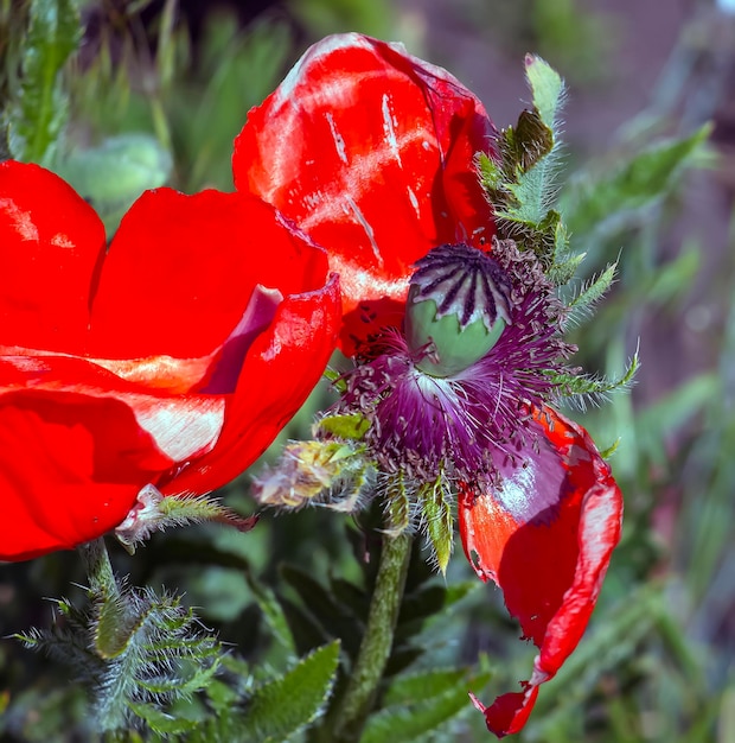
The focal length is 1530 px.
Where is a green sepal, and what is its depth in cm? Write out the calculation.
Pixel: (173, 516)
Edge pixels: (117, 526), (256, 516)
Apparent size = √((256 − 117)² + (526 − 516)²) = 139 px
Actual size ≈ 2.5 cm
Depth = focal length × actual size ÷ apparent size = 1530 × 2.5 ÷ 139 = 27.5 cm
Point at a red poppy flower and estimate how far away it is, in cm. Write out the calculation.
Pixel: (423, 386)
Edge pixels: (324, 44), (575, 642)
Apparent size = √((575 − 324)² + (642 − 44)²) = 649 px
Actual size ≈ 13.3 cm
Depth = focal length × actual size ÷ apparent size = 1530 × 13.3 ÷ 649 = 31.4 cm
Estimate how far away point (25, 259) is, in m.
0.302
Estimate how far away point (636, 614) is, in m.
0.448
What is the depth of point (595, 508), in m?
0.284
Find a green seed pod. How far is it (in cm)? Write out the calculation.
Pixel: (455, 309)
Edge pixels: (436, 375), (472, 248)
Apparent size = √((472 − 436)² + (375 − 248)²) = 132 px
Actual size ≈ 2.5 cm
Depth = focal length × actual size ÷ apparent size = 1530 × 2.5 ÷ 132 = 29.0 cm
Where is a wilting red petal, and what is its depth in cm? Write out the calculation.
Pixel: (544, 548)
Edge pixels: (516, 731), (563, 418)
Apparent size = √((563 − 516)² + (731 − 418)²) = 317 px
Actual size ≈ 6.3 cm
Depth = focal length × actual size ÷ apparent size = 1530 × 6.3 ÷ 317 = 30.4 cm
